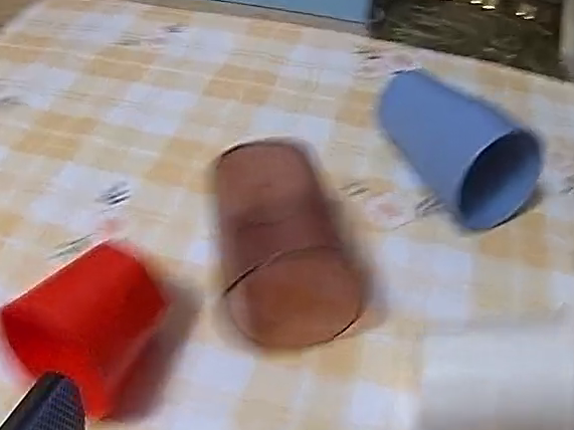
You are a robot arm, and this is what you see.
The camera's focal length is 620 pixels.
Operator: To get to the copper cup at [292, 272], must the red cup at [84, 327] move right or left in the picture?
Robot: right
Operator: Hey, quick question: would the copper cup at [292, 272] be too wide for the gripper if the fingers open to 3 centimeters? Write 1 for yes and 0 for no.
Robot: 1
